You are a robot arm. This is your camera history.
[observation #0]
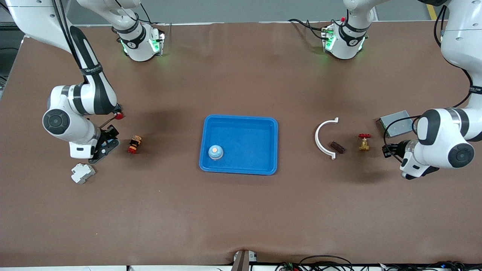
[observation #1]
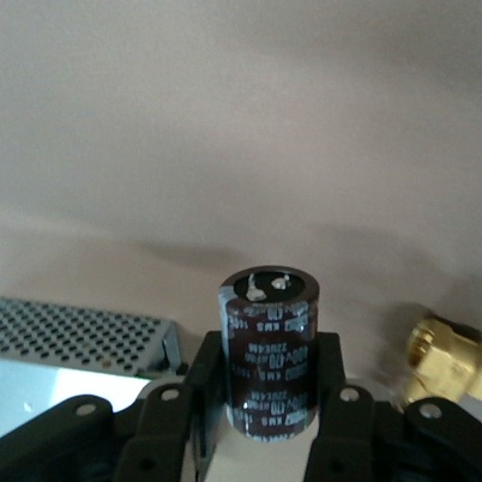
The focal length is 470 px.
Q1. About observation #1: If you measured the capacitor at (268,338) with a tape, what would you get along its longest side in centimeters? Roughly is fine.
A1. ~5 cm.

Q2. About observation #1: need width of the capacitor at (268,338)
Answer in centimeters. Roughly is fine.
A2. ~3 cm.

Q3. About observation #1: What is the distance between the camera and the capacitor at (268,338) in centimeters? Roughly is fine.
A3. ~13 cm.

